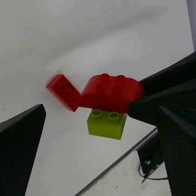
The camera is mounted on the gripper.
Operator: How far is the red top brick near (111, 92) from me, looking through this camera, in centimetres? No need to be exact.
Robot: 19 cm or so.
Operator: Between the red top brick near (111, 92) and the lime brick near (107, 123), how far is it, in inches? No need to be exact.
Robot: Roughly 1 in in a straight line.
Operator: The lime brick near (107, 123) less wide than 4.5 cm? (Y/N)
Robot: Y
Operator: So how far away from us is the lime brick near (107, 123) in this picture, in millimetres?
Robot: It's 185 mm away.
